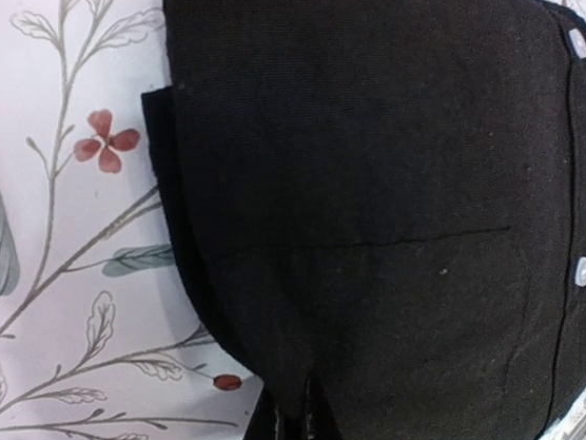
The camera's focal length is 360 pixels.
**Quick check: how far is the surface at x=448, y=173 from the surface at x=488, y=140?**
20 mm.

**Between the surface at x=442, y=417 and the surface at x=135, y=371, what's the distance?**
105 mm.

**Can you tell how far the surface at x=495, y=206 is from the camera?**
99 mm.

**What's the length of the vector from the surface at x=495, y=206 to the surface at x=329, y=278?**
58 mm.

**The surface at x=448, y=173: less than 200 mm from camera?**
Yes.

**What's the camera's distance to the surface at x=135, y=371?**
80 mm.

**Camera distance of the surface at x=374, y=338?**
92 mm.

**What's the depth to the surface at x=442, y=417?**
111 mm.

